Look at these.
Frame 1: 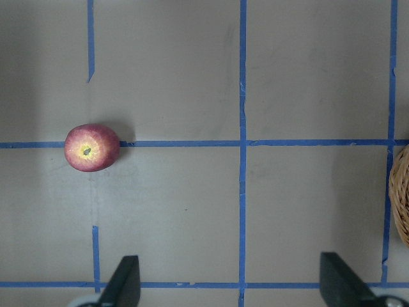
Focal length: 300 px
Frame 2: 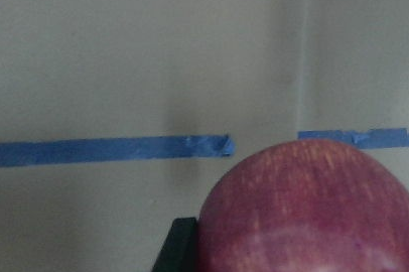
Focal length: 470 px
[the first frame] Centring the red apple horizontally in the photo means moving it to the right.
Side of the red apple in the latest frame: right.
